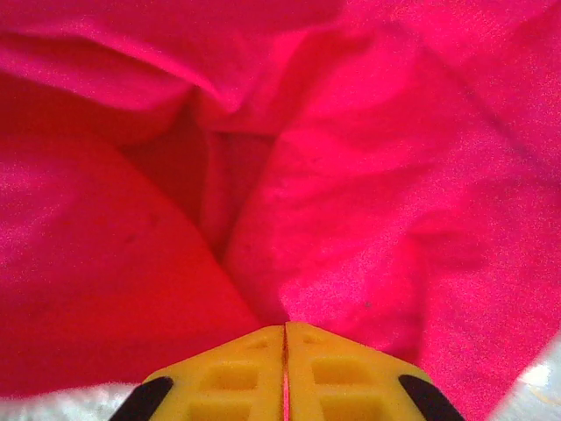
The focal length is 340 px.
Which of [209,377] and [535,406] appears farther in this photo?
[535,406]

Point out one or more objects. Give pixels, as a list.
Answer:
- t-shirt [394,174]

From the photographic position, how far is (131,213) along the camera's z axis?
0.185 meters

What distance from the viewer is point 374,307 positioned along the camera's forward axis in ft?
0.558

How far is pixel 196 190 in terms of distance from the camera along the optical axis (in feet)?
0.602

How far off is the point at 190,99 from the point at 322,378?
0.501ft

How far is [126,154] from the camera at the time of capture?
19.0cm

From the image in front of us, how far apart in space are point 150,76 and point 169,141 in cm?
3.4

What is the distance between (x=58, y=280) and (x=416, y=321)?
7.36 inches

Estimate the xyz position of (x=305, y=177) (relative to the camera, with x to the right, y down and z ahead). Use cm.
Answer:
(1.2, -1.6, 16.8)

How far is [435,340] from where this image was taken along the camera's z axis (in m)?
0.157

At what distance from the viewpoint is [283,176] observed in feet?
0.551

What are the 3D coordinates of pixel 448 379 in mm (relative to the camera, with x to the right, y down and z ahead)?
(76, 76, 154)

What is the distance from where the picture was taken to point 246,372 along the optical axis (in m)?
0.072

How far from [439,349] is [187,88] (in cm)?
17.6

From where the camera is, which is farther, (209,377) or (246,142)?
(246,142)

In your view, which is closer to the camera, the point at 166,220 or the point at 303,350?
the point at 303,350

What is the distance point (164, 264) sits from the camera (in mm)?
179
